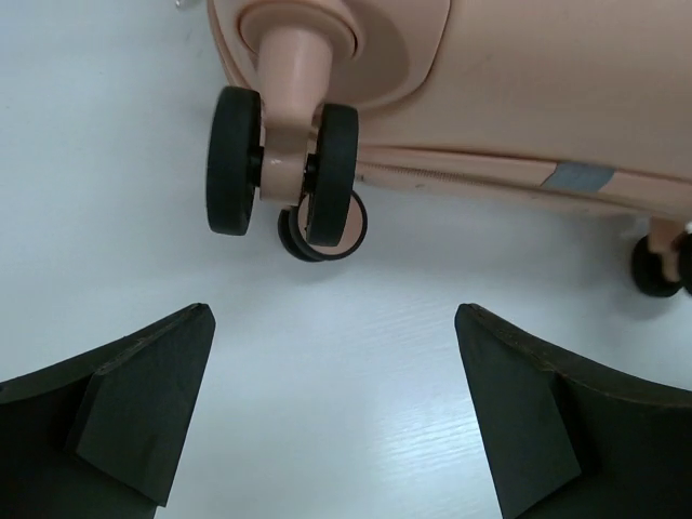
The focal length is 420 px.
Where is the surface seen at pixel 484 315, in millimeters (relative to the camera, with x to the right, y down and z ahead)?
(41, 15, 128)

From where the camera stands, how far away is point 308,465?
32.6 cm

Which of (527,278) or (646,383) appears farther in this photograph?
(527,278)

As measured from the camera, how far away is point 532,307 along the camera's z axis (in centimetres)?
35.3

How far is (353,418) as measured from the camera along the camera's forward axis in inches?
13.05

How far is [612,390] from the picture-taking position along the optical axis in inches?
2.80

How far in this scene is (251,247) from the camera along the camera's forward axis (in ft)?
1.082

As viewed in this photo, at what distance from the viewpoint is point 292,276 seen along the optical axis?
332 millimetres

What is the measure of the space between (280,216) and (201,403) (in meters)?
0.155

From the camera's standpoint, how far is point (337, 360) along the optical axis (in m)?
0.333

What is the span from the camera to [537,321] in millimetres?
353

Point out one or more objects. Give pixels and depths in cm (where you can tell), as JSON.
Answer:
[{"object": "shell", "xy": [542, 75]}, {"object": "caster", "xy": [287, 162], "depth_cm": 15.6}]

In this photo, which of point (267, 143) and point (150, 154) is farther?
point (150, 154)

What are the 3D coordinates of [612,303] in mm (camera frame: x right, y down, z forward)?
(227, 32, 361)

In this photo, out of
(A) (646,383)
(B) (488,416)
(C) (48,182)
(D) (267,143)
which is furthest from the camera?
(C) (48,182)

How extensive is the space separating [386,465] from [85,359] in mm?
289

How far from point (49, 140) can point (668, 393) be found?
39.3 cm

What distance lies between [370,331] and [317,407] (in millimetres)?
72
